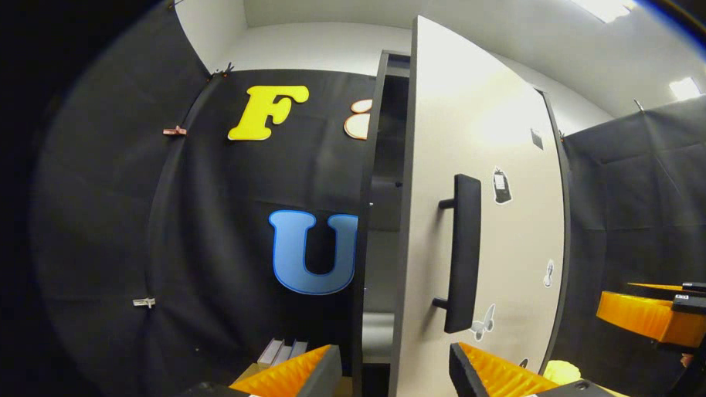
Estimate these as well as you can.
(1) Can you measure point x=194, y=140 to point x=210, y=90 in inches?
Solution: Close to 12.6 inches.
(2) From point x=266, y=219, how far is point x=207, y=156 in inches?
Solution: About 15.7 inches.
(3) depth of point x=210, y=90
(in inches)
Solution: It's about 37.0 inches away.
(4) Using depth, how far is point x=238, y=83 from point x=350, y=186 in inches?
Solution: Estimated: 31.9 inches.
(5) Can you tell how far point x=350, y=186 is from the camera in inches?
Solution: It's roughly 34.0 inches from the lens.
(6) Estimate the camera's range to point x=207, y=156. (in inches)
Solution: Estimated at 33.3 inches.
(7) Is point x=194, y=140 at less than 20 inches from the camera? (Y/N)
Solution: N.
